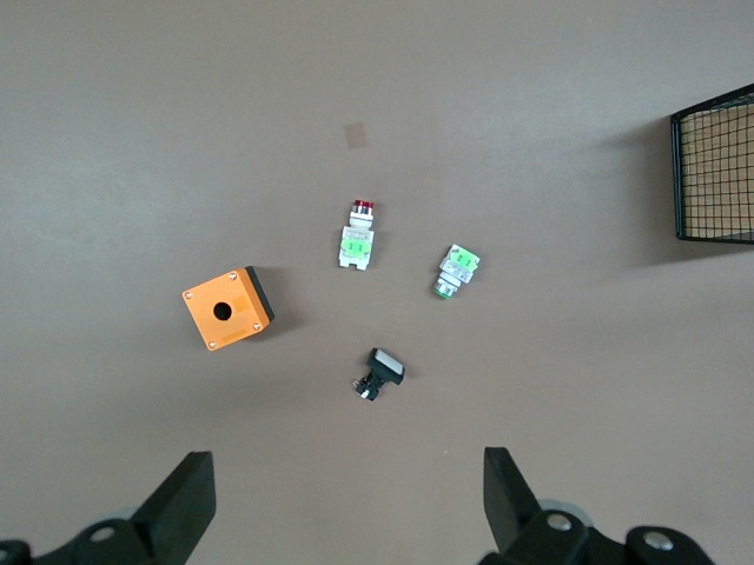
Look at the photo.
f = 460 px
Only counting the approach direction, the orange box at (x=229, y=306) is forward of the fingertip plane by 38 centimetres.
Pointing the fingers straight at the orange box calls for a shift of 17 centimetres left and 1 centimetre up.
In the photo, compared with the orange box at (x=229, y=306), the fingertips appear lower.
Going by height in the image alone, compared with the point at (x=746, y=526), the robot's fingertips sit higher.
